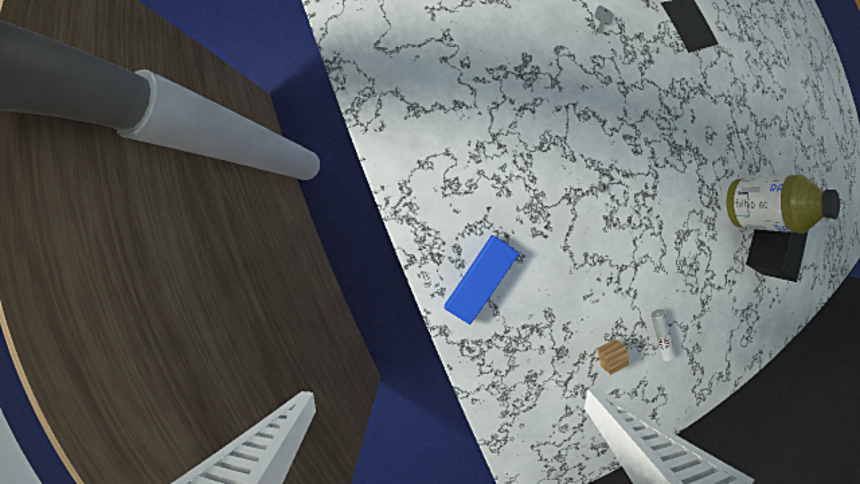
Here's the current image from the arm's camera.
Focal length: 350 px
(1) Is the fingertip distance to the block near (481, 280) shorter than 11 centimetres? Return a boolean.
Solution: false
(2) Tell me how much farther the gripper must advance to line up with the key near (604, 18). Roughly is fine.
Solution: about 0.24 metres
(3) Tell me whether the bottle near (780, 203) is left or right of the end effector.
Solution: right
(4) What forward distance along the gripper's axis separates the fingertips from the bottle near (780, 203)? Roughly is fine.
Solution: about 0.14 metres
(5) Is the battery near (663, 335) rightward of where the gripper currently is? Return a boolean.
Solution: true
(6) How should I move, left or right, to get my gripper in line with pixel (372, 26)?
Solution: left
